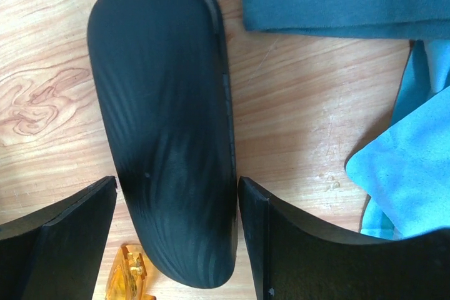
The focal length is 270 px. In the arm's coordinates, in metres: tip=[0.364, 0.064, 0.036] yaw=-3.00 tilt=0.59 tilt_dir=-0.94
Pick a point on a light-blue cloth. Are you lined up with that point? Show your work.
Light-blue cloth: at (407, 146)
Spot straight below the gripper: (176, 183)
Error right in the picture ≈ 0.104 m
Error up in the picture ≈ 0.032 m
Picture right, in the arm's axes = (cos(yaw), sin(yaw)) = (cos(-3.00), sin(-3.00)) = (-0.990, -0.141)
Picture up, in the arm's axes = (-sin(yaw), cos(yaw)) = (0.141, -0.990)
Move = error right * picture right + error up * picture up = 0.104 * (-0.990, -0.141) + 0.032 * (0.141, -0.990) = (-0.098, -0.046) m
Target = tip + move = (0.364, 0.064) + (-0.098, -0.046) = (0.266, 0.018) m
Distance to move = sqrt((-0.098)^2 + (-0.046)^2) = 0.108 m
Lined up (within 0.02 m)? 0.108 >= 0.02, so no
